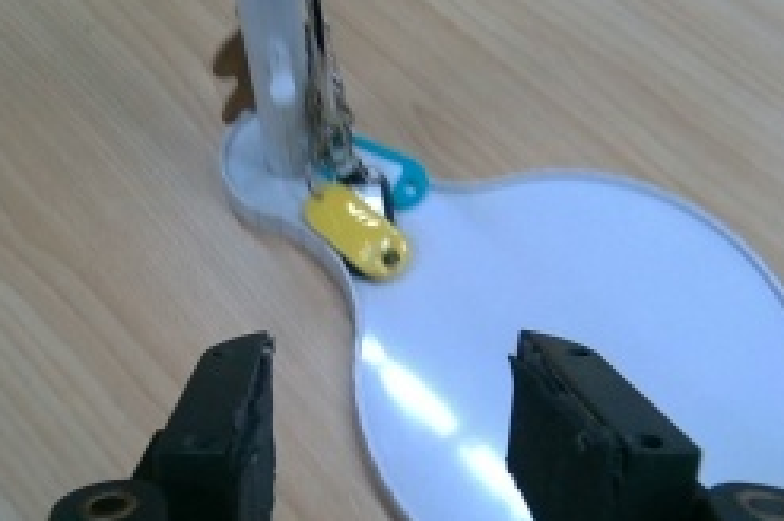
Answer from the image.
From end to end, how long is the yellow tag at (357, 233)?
4.8 centimetres
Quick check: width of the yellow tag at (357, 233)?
2.2 centimetres
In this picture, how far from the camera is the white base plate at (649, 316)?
26.1 centimetres
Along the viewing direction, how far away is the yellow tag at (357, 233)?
26.6 centimetres
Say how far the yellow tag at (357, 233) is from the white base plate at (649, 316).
11.5 centimetres
